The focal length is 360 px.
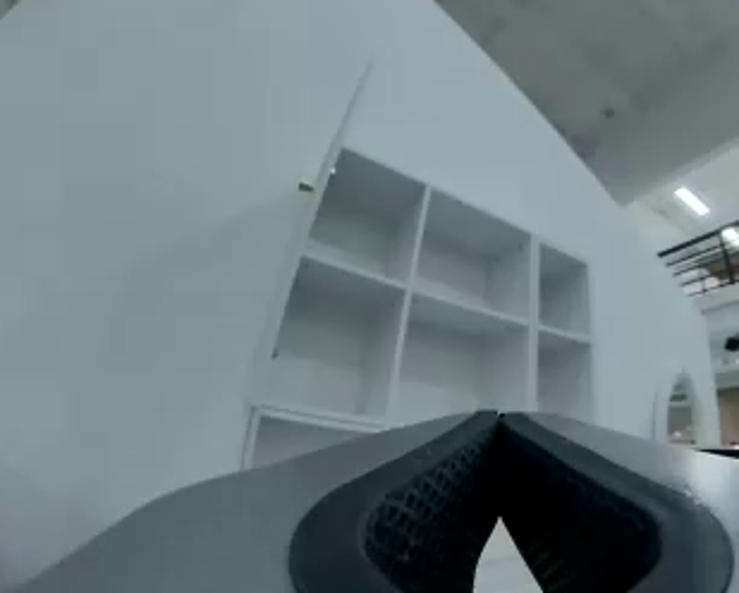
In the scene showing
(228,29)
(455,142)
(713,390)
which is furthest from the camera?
(713,390)

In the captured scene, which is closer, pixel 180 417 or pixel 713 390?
pixel 180 417

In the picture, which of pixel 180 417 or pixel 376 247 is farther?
pixel 376 247

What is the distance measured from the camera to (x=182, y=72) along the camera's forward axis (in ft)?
3.383

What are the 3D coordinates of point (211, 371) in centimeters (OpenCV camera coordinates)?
(-38.1, 18.3, 90.0)

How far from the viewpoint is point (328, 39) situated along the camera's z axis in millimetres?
1274

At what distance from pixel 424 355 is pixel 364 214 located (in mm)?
474

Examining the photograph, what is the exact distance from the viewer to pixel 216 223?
983 mm

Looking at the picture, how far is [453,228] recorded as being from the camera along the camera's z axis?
1.131 meters

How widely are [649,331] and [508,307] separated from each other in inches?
45.67

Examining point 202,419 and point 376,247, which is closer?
point 202,419

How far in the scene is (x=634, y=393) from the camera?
1.396m

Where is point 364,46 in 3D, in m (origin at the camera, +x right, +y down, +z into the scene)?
(-0.079, -1.037, 1.338)

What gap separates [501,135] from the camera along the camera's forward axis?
1.531 meters

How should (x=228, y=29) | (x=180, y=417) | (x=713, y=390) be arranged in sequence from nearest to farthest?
(x=180, y=417) < (x=228, y=29) < (x=713, y=390)

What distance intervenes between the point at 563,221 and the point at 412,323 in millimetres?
993

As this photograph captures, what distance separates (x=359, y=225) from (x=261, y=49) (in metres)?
0.752

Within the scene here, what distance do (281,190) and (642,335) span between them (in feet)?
5.931

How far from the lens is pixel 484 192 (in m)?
1.374

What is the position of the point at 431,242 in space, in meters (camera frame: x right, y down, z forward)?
(0.203, -0.179, 1.195)

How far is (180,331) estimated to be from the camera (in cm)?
89.9

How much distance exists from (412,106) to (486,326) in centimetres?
94.4

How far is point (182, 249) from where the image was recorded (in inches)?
37.01
